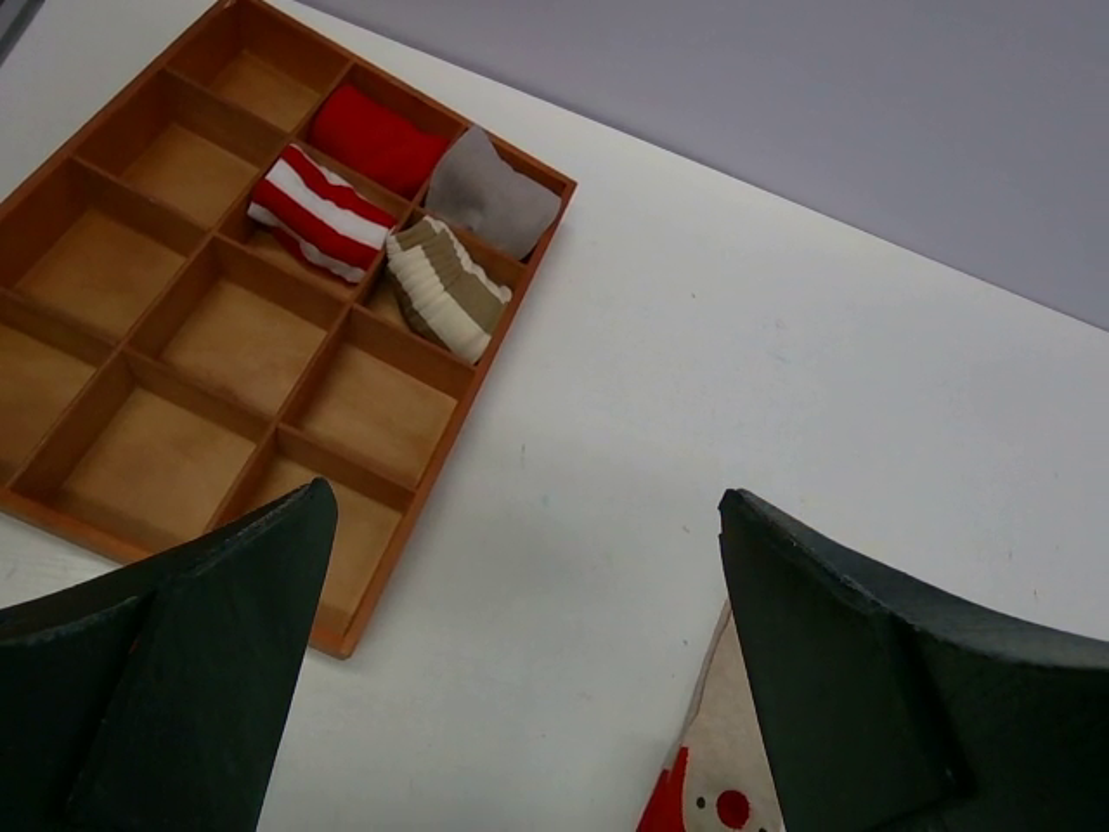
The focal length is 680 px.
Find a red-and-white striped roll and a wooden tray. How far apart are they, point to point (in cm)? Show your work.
Red-and-white striped roll: pixel (324, 224), depth ~ 40.9 cm
Wooden tray: pixel (191, 373), depth ~ 38.7 cm
Offset in the image plane ~ 11.5 cm
Depth offset = 40.9 - 38.7 = 2.2 cm
Straight-line distance = sqrt(offset in the image plane**2 + depth offset**2) = sqrt(11.5**2 + 2.2**2) = 11.7 cm
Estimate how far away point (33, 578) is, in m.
0.330
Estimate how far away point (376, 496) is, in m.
0.389
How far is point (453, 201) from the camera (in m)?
0.441
